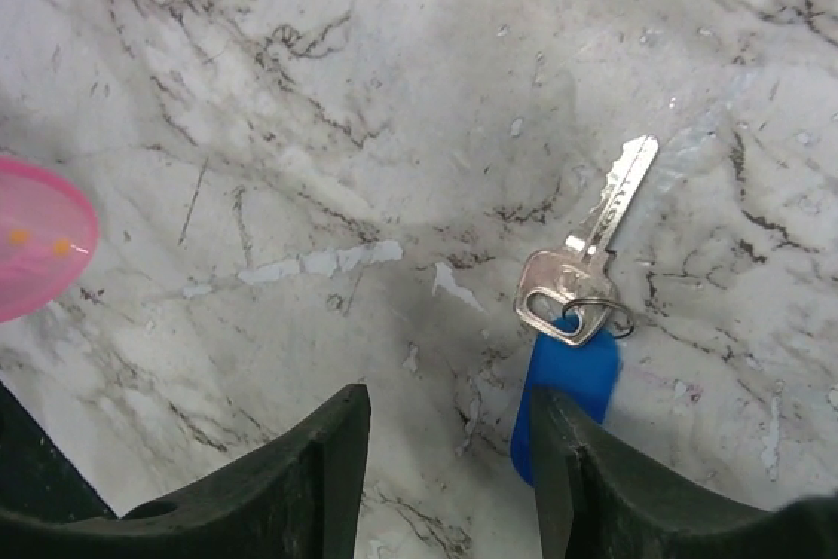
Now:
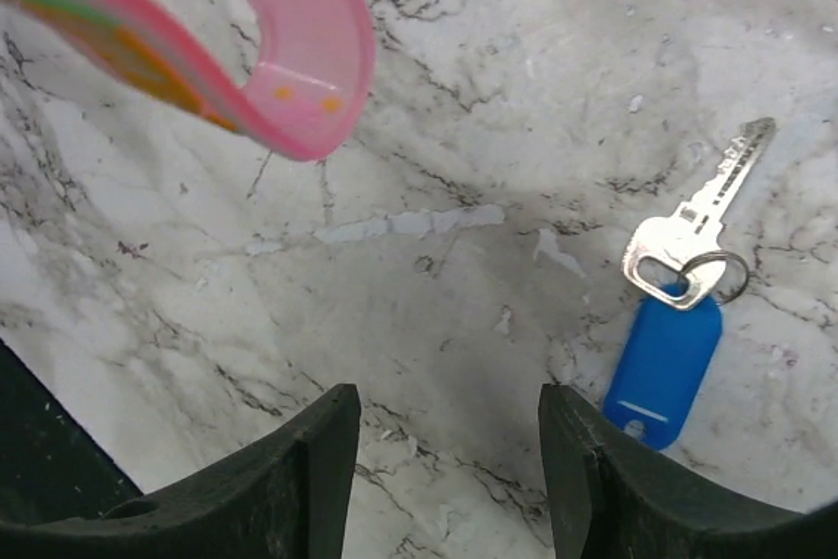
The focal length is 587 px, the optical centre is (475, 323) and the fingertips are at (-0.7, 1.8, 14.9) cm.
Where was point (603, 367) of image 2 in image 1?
[508, 404]
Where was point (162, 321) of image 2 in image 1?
[122, 362]
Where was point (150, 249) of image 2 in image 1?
[106, 294]
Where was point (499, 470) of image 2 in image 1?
[420, 507]
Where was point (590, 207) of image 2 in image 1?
[481, 238]
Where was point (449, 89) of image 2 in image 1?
[341, 126]
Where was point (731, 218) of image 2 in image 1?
[621, 244]
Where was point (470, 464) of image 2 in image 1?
[393, 500]
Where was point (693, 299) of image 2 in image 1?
[585, 335]
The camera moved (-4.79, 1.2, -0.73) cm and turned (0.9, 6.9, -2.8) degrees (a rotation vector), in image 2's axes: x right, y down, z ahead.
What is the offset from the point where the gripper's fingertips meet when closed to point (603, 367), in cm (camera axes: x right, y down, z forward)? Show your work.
Same point in image 1: (508, 404)
Lens distortion: small
Corrected for the turn = (508, 404) rotated by (-0.9, -6.9, 2.8) degrees = (433, 413)
Parallax in x = 433 − 603 = -170 px
Pixels from centre = 433 − 475 = -42 px
Depth = (focal length × move right − pixels from centre × move ahead) ÷ parallax = (587 × (-4.79) − (-42) × (-0.73)) ÷ (-170) = (-2811.73 − 30.66) ÷ (-170) = -2842.39 ÷ (-170) = 16.7 cm
Right of the camera = (x − centre x) × depth ÷ focal length = (603 − 475) × 16.7 ÷ 587 = 3.6 cm
Down from the camera = (y − centre y) × depth ÷ focal length = (367 − 323) × 16.7 ÷ 587 = 1.3 cm
Offset = (right, down, depth) − fingertips = (3.6, 1.3, 16.7) − (-0.7, 1.8, 14.9) = (4.3, -0.5, 1.8) cm
Between the fingers? no
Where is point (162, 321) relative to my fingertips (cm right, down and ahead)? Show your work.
Same point in image 1: (122, 362)
Lens distortion: small
Corrected for the turn = (122, 362) rotated by (-0.9, -6.9, 2.8) degrees = (15, 354)
Parallax in x = 15 − 162 = -147 px
Pixels from centre = 15 − 475 = -460 px
Depth = (focal length × move right − pixels from centre × move ahead) ÷ parallax = (587 × (-4.79) − (-460) × (-0.73)) ÷ (-147) = (-2811.73 − 335.8) ÷ (-147) = -3147.53 ÷ (-147) = 21.4 cm
Right of the camera = (x − centre x) × depth ÷ focal length = (162 − 475) × 21.4 ÷ 587 = -11.4 cm
Down from the camera = (y − centre y) × depth ÷ focal length = (321 − 323) × 21.4 ÷ 587 = -0.1 cm
Offset = (right, down, depth) − fingertips = (-11.4, -0.1, 21.4) − (-0.7, 1.8, 14.9) = (-10.7, -1.9, 6.5) cm
Between the fingers? no
